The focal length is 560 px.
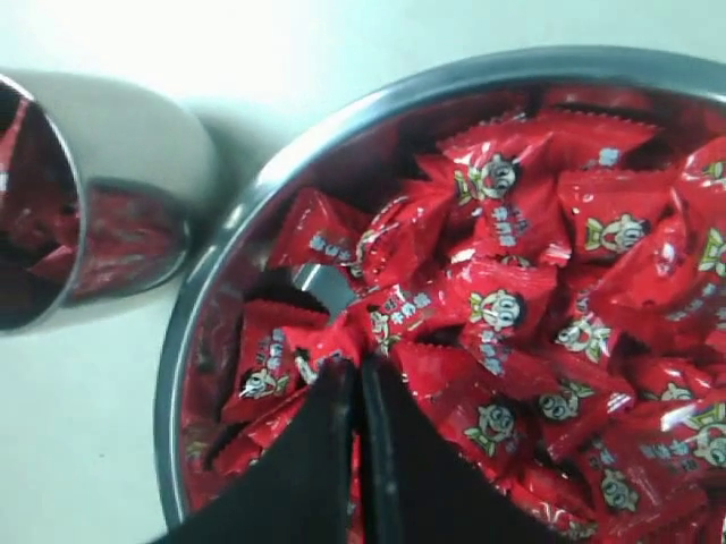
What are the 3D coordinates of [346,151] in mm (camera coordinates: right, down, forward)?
(-4, -27, 153)

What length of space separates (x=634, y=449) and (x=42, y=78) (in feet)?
0.584

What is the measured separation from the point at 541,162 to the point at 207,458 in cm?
14.3

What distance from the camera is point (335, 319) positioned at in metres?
0.193

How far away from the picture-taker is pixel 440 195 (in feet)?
0.522

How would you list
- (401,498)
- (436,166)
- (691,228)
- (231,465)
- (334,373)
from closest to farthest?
(401,498) < (334,373) < (691,228) < (436,166) < (231,465)

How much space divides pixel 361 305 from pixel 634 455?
8.5cm

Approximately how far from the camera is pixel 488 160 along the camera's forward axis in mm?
142

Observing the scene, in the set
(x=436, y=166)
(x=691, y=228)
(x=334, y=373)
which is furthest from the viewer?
(x=436, y=166)

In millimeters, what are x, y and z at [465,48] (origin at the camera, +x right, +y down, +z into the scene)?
(32, -61, 172)

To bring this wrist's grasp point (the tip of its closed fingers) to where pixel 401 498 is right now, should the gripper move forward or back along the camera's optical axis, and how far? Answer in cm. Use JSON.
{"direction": "back", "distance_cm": 5.2}

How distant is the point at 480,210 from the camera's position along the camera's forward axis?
0.529ft

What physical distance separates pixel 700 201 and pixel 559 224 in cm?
3.2

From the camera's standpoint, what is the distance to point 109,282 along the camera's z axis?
14.5 cm

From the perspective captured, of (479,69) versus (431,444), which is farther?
(479,69)

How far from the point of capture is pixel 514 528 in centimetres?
6.1

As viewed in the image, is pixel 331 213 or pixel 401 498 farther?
pixel 331 213

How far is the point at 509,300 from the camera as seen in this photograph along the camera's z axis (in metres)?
0.151

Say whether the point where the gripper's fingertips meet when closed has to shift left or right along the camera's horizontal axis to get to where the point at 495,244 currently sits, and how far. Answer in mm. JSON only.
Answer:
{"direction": "right", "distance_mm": 38}

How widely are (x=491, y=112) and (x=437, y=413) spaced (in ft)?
0.285

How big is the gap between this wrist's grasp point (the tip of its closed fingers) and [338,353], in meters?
0.047

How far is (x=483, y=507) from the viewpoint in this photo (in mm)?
66

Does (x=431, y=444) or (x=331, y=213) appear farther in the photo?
(x=331, y=213)

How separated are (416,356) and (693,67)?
4.06 inches

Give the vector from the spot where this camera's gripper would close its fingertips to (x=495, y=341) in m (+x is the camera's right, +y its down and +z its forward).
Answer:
(0.036, -0.007, 0.028)

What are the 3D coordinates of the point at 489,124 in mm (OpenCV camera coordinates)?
(33, -32, 145)

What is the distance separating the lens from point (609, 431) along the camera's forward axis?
0.156 meters
